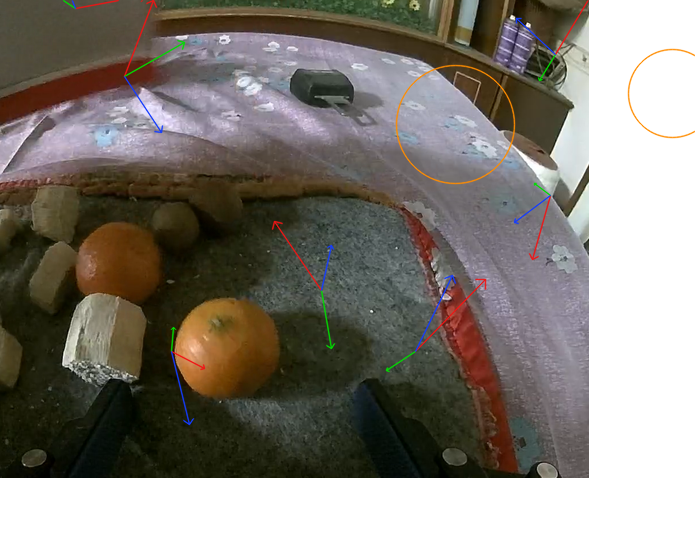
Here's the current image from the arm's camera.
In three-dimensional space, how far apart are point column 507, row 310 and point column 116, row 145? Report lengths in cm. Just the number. 26.1
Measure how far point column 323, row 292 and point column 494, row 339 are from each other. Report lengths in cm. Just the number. 8.6
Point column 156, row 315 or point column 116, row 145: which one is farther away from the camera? point column 116, row 145
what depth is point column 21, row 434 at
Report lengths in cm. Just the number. 8.2
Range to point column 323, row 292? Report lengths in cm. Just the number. 14.5
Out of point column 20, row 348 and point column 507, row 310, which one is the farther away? point column 507, row 310
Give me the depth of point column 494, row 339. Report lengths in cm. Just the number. 14.1
